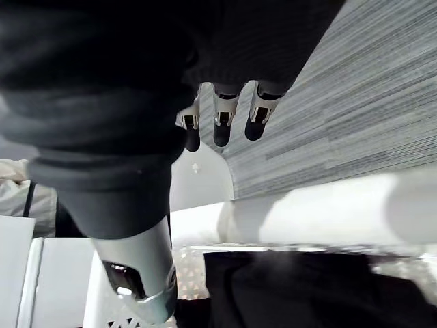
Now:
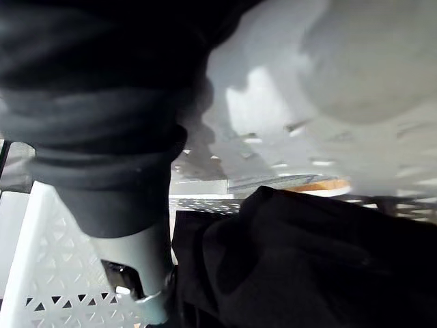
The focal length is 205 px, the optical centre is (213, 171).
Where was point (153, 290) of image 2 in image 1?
on the gripper
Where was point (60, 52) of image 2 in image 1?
on the gripper
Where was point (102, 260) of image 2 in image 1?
on the gripper
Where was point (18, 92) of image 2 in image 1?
on the gripper
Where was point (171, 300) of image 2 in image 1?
on the gripper
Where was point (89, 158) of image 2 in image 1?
on the gripper
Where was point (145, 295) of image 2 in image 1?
on the gripper
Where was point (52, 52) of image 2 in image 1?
on the gripper
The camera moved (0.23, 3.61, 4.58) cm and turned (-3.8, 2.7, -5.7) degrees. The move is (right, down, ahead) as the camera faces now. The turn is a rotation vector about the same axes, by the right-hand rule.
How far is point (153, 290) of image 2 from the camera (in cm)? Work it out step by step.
Same point in image 1: it moves with the camera, so can't triangulate
Estimated depth ~ 7.6 cm
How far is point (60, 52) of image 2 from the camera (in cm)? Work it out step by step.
Same point in image 1: it moves with the camera, so can't triangulate
Estimated depth ~ 3.8 cm
